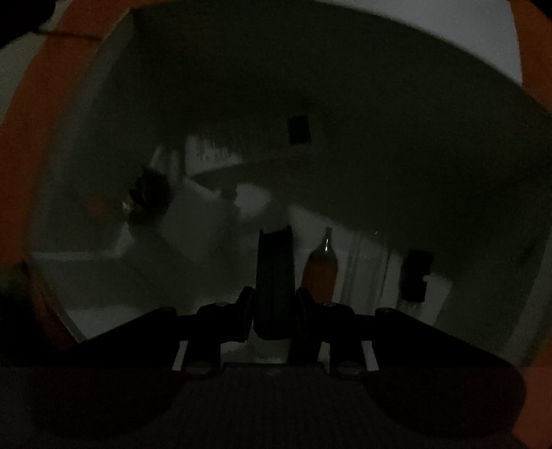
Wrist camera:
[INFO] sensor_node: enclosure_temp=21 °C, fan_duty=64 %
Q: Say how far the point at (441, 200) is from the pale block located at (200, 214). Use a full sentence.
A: The 3D distance between the point at (441, 200) and the pale block located at (200, 214) comes to 9.0 inches.
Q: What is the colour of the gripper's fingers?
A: The gripper's fingers are black.
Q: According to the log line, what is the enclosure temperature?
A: 21 °C
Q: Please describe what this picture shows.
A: The picture is a dim view from above of a dark gripper over a pale container that holds several small items, including a brown pointed object and some clear or pale pieces.
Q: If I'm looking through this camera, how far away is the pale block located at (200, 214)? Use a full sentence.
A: Along the camera's viewing axis, the pale block located at (200, 214) is 9.6 inches out.
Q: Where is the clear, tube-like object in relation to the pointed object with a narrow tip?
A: The clear, tube-like object is next to the pointed object, on its right.
